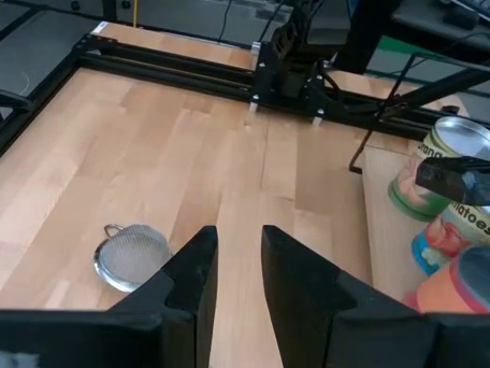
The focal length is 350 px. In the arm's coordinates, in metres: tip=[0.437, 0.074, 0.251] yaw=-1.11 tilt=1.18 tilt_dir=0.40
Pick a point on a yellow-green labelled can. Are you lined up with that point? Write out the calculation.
Yellow-green labelled can: pixel (458, 138)
Spot straight below the gripper: below the image
Offset right in the image ≈ 0.258 m
Offset up in the image ≈ 0.216 m
Image right, in the arm's axes = (cos(yaw), sin(yaw)) = (cos(-1.11), sin(-1.11)) = (0.445, -0.896)
Image up, in the arm's axes = (-sin(yaw), cos(yaw)) = (0.896, 0.445)
Move = offset right × image right + offset up × image up = 0.258 × (0.445, -0.896) + 0.216 × (0.896, 0.445) = (0.308, -0.135) m
Goal = tip + move = (0.437, 0.074) + (0.308, -0.135) = (0.745, -0.061) m
Distance to move = √(0.308² + (-0.135)²) = 0.336 m
Lined up (within 0.02 m)? 0.336 ≥ 0.02, so no
